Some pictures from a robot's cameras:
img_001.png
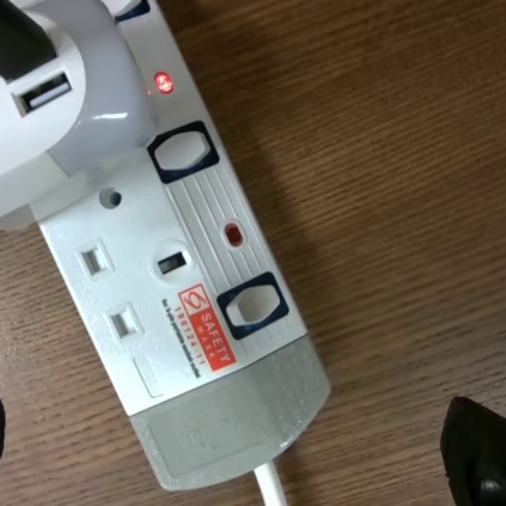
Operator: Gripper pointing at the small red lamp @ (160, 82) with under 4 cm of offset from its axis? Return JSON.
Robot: {"result": false}
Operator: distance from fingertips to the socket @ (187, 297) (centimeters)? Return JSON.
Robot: {"result_cm": 5.7}
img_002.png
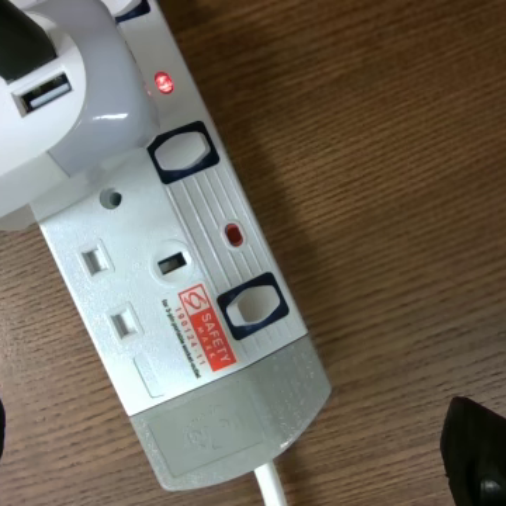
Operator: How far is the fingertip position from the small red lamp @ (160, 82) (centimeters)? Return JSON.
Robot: {"result_cm": 10.6}
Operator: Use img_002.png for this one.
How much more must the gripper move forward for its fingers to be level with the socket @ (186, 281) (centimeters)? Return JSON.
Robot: {"result_cm": 5.8}
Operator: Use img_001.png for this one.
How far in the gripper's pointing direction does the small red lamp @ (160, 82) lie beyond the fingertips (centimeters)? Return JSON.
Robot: {"result_cm": 8.5}
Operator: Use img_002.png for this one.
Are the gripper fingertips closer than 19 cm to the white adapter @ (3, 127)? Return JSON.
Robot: {"result": true}
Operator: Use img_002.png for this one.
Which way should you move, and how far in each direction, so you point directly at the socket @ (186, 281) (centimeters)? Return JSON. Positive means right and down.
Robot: {"right_cm": -1.2, "down_cm": -0.1}
